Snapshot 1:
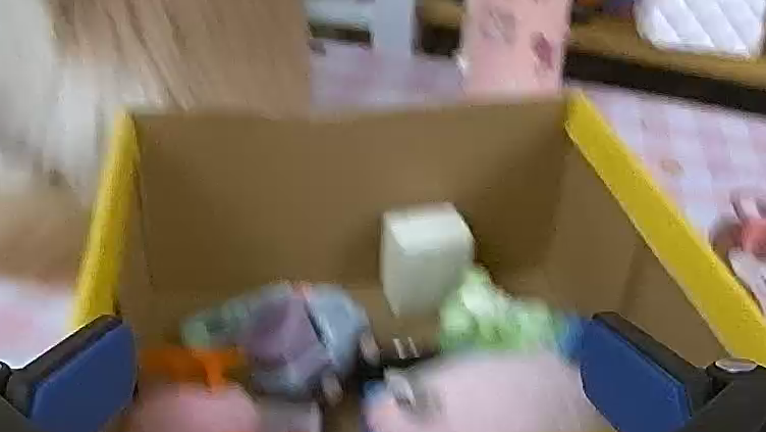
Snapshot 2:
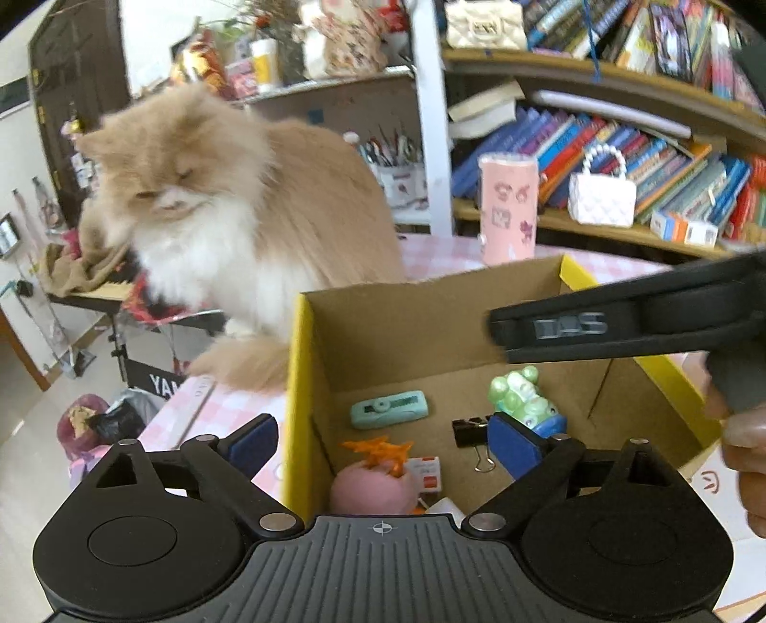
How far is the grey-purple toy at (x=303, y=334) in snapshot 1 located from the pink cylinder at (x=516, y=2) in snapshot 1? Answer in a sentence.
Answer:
Taking depth into account, the grey-purple toy at (x=303, y=334) in snapshot 1 and the pink cylinder at (x=516, y=2) in snapshot 1 are 0.330 meters apart.
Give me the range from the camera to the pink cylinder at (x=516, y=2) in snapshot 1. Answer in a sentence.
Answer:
From where the picture was taken, the pink cylinder at (x=516, y=2) in snapshot 1 is about 0.562 meters away.
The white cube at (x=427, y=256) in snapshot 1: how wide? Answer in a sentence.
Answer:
In reality, the white cube at (x=427, y=256) in snapshot 1 is 0.050 meters wide.
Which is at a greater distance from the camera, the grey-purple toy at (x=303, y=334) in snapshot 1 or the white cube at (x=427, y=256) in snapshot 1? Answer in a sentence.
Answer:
Of the grey-purple toy at (x=303, y=334) in snapshot 1 and the white cube at (x=427, y=256) in snapshot 1, the more distant from the viewpoint is the white cube.
